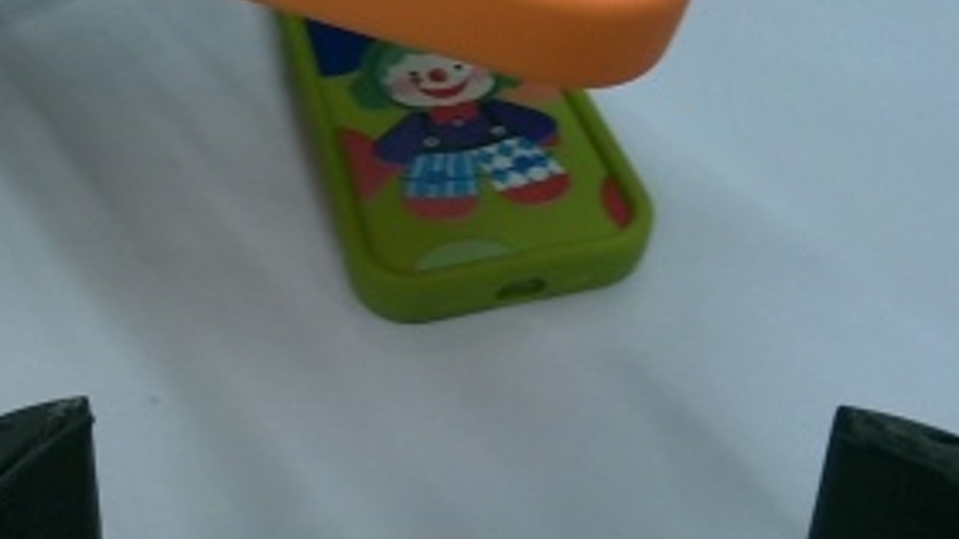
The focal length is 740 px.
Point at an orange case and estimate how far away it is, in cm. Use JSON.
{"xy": [568, 22], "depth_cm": 8.1}
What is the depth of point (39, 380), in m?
0.169
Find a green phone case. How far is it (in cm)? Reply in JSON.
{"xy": [493, 202], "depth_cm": 18.0}
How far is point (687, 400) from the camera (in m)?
0.164
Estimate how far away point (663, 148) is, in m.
0.206
